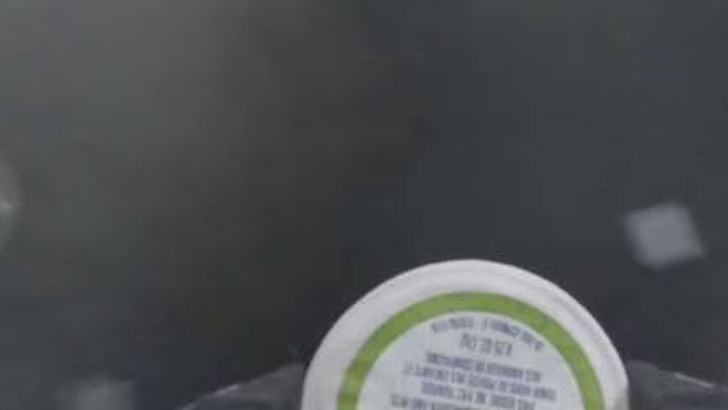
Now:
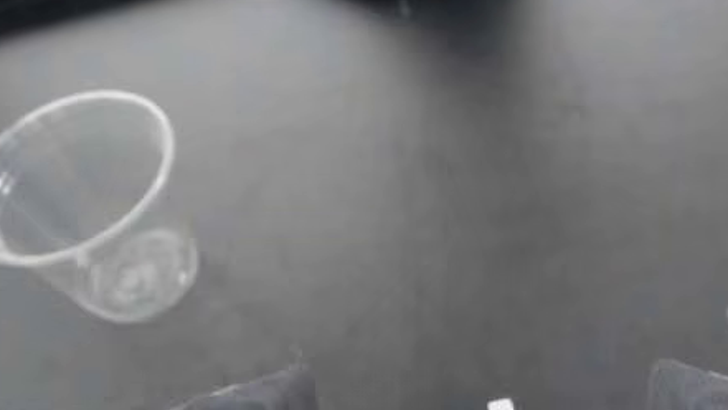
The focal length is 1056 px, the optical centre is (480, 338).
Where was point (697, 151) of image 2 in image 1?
[592, 12]
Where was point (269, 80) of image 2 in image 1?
out of view
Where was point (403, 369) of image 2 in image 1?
[272, 315]
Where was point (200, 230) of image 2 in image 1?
[17, 148]
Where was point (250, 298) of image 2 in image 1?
[86, 234]
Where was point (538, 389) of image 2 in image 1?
hidden
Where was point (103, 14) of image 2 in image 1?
out of view
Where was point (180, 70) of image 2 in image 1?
out of view
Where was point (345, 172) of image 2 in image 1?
[179, 61]
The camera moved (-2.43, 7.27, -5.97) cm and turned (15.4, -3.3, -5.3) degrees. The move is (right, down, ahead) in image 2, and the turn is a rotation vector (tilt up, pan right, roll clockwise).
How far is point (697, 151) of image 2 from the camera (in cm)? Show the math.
Same point in image 1: (592, 12)
Lens distortion: small
Corrected for the turn = (592, 12) rotated by (-15.4, 3.3, 5.3) degrees = (664, 318)
Parallax in y = 318 - 151 = 167 px
Pixels from centre = 318 - 338 = -20 px
Depth = (focal length · move down - pixels from centre · move ahead) / parallax = (1056 · 7.27 - (-20) · (-5.97)) / 167 = (7677.12 - 119.4) / 167 = 7557.72 / 167 = 45.3 cm
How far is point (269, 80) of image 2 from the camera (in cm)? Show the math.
Same point in image 1: out of view, so can't triangulate
Depth by eye ≈ 52.9 cm
